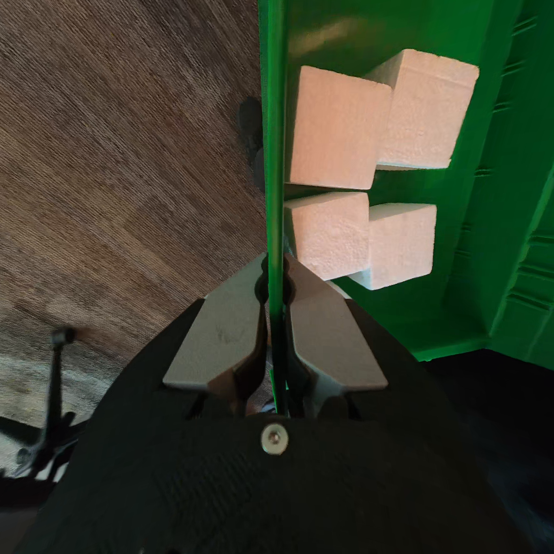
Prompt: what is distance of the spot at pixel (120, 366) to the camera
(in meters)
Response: 0.998 m

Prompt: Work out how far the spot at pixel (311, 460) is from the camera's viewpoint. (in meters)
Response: 0.047 m

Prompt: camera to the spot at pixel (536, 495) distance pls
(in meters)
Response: 0.185 m

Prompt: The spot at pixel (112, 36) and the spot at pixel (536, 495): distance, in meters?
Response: 1.166 m

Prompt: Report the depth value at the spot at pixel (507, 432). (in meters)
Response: 0.213 m

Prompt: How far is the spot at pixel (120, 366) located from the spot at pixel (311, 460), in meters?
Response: 1.218 m

